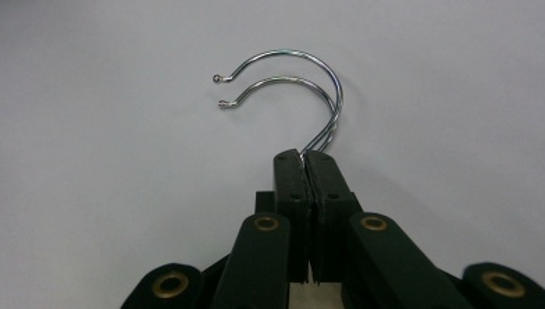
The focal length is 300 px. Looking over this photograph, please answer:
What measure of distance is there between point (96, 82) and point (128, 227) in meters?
0.083

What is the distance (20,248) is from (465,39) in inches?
8.29

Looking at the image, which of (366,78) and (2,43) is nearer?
(366,78)

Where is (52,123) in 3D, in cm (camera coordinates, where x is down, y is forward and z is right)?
(-1.5, 14.7, -10.7)

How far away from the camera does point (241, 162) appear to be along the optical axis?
125 mm

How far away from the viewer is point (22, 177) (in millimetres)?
134

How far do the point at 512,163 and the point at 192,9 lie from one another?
6.75 inches

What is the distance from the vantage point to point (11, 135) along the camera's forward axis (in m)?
0.146

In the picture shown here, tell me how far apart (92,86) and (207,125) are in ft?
0.229

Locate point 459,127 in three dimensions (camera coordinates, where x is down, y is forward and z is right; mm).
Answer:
(-11, 119, 75)

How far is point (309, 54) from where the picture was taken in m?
0.146

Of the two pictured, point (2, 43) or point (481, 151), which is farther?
point (2, 43)

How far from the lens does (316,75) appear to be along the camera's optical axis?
0.460 feet

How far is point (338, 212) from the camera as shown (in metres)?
0.070

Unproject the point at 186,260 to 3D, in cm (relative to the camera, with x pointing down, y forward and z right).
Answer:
(3.8, 10.9, -3.1)

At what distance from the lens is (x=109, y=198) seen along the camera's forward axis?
124mm

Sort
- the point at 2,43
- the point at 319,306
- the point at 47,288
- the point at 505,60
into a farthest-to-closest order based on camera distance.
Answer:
the point at 2,43 > the point at 505,60 > the point at 47,288 > the point at 319,306

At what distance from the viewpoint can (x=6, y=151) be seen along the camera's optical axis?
0.142 m

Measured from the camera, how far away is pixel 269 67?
0.146 m

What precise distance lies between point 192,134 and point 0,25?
15.8cm

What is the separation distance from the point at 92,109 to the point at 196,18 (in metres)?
0.073

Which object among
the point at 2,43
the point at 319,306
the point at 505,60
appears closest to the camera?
the point at 319,306

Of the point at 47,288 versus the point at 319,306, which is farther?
the point at 47,288
